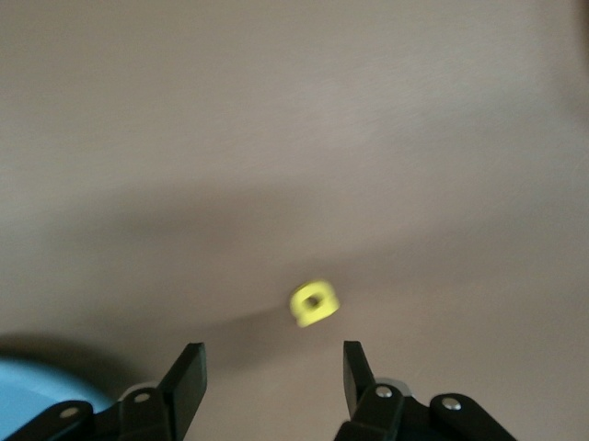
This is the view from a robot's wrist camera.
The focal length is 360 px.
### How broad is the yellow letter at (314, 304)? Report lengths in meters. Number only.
0.032

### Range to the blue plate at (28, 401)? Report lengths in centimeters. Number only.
22.5

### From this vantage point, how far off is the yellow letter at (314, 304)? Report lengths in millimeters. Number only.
237

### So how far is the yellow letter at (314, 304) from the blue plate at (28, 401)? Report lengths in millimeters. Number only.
191

